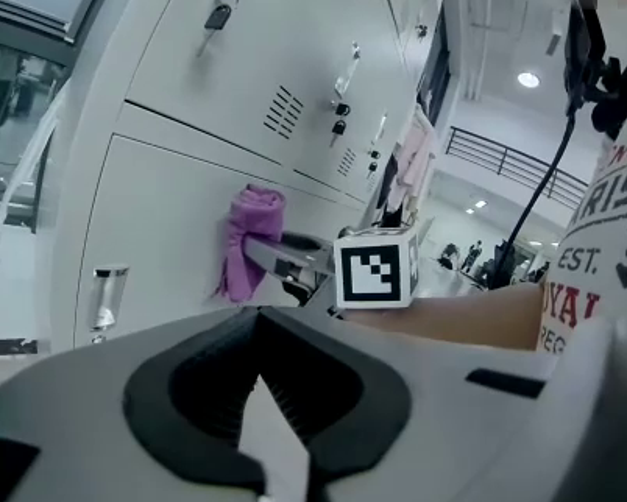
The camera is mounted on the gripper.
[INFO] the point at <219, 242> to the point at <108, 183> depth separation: 18.1 cm
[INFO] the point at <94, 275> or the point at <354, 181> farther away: the point at <354, 181>
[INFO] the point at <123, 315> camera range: 26.1 cm
